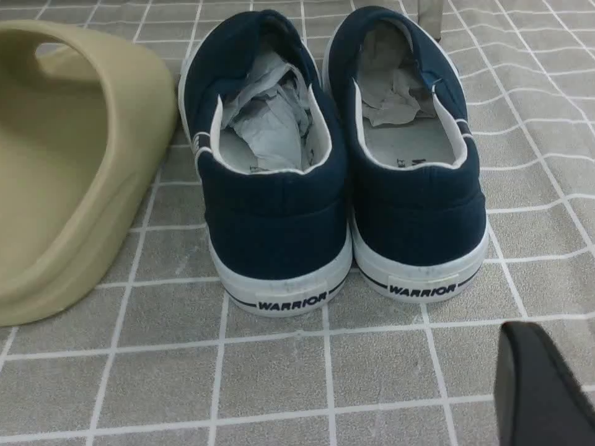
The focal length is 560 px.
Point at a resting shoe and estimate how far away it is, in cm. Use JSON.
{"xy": [262, 132], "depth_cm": 30.1}
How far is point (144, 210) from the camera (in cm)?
33.4
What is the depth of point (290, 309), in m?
0.27
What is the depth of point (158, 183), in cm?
35.2
